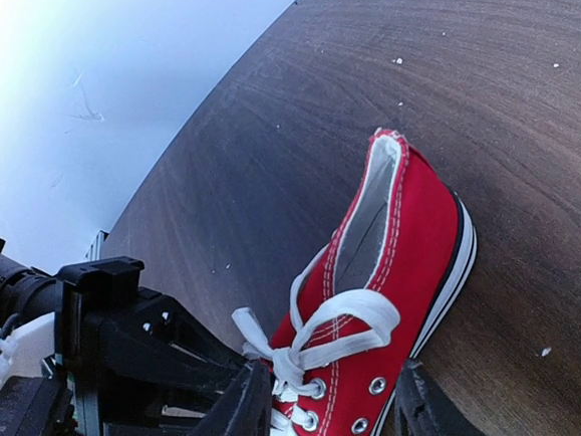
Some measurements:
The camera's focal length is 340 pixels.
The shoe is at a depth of 12.5 cm.
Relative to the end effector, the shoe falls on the right.
